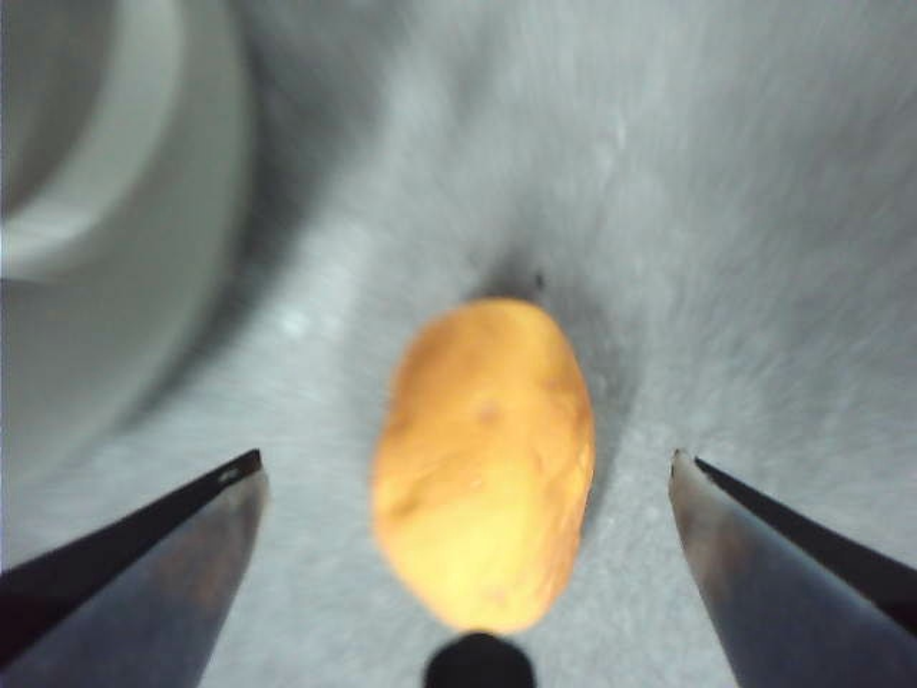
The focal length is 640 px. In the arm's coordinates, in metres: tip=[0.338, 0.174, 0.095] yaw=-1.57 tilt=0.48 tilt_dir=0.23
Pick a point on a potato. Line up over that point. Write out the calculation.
Potato: at (482, 466)
Where the gripper would land: (484, 454)
Gap right in the image ≈ -0.001 m
Gap up in the image ≈ -0.003 m
Image right, in the arm's axes = (cos(yaw), sin(yaw)) = (cos(-1.57), sin(-1.57)) = (0.001, -1.000)
Image up, in the arm's axes = (-sin(yaw), cos(yaw)) = (1.000, 0.001)
Move = gap right × image right + gap up × image up = -0.001 × (0.001, -1.000) + (-0.003) × (1.000, 0.001) = (-0.003, 0.001) m
Goal = tip + move = (0.338, 0.174) + (-0.003, 0.001) = (0.335, 0.175) m
Length of the move = √((-0.003)² + 0.001²) = 0.003 m
Already lined up (within 0.02 m)? 0.003 < 0.02, so yes
